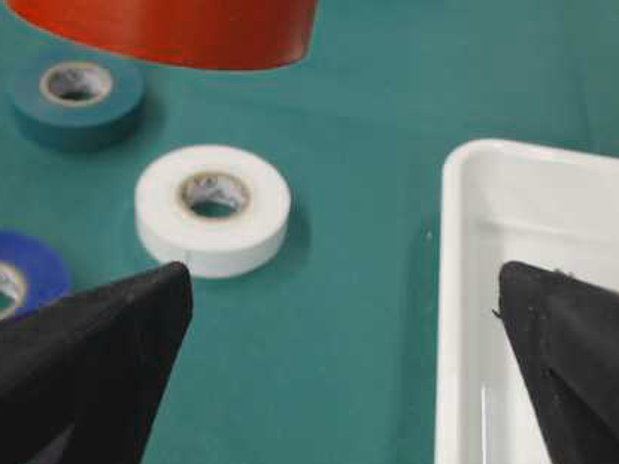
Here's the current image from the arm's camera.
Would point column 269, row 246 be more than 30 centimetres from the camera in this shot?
Yes
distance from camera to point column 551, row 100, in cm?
~59.8 centimetres
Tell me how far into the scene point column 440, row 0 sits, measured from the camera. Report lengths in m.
~0.664 metres
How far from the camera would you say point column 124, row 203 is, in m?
~0.490 metres
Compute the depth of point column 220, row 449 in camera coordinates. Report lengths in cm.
~39.7 centimetres
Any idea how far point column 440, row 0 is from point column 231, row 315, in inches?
~12.6 inches
